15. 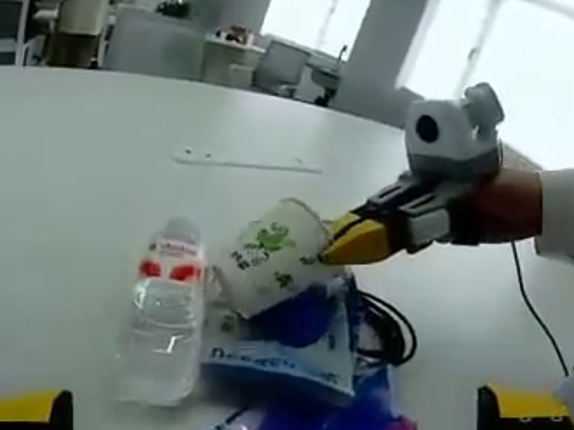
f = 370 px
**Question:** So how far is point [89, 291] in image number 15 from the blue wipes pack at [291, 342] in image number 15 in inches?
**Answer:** ~6.6 in

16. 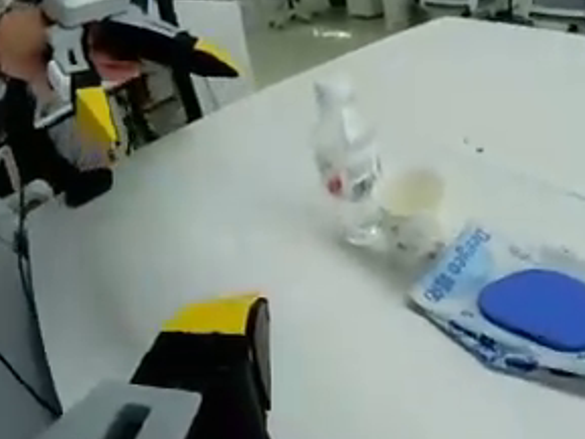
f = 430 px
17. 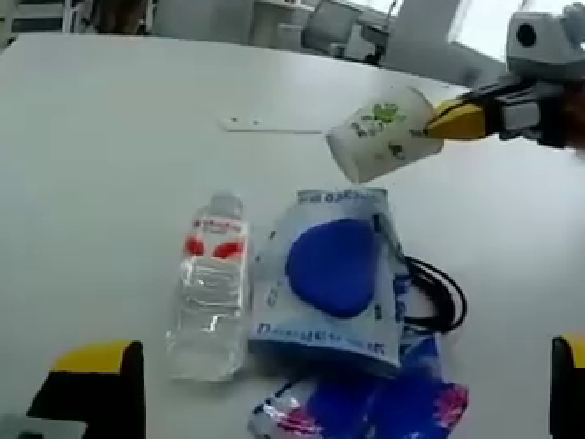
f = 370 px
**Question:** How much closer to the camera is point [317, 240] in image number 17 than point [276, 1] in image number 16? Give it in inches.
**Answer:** 170.8 in

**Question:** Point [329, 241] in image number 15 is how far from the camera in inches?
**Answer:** ~10.4 in

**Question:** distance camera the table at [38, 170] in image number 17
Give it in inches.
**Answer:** ~13.8 in

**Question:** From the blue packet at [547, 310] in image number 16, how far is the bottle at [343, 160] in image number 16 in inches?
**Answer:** ~8.7 in

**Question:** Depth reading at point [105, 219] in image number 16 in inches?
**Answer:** ~24.5 in

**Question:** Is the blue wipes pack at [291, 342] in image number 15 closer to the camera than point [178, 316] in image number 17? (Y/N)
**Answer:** N

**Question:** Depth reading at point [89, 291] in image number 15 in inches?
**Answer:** ~10.4 in

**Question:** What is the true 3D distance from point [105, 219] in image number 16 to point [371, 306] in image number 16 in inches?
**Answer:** ~17.1 in

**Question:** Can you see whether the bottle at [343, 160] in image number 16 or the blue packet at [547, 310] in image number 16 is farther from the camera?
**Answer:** The bottle

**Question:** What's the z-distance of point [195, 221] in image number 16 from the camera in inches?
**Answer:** ~22.3 in

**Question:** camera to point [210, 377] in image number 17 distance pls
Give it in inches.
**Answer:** ~8.9 in

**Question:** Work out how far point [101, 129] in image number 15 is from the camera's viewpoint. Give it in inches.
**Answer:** ~21.4 in

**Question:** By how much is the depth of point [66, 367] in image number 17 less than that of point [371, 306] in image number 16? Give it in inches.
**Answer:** 11.8 in

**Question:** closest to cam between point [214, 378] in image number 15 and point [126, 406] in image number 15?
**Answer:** Point [126, 406] in image number 15

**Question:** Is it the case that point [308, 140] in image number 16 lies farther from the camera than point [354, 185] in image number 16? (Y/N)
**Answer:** Y

